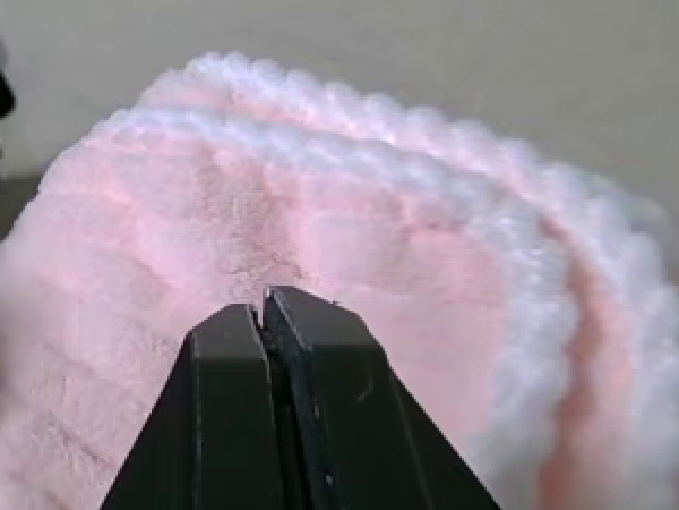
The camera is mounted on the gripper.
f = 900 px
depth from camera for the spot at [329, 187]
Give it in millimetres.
158 millimetres
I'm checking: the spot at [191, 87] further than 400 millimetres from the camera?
no
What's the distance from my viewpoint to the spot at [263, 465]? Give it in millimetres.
66 millimetres
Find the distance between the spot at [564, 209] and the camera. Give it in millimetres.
147 millimetres
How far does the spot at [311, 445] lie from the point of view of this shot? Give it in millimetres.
70 millimetres
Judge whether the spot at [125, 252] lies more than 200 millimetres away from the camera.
no
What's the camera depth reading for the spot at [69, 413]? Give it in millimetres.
140 millimetres
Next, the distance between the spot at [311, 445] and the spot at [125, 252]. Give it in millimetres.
102 millimetres
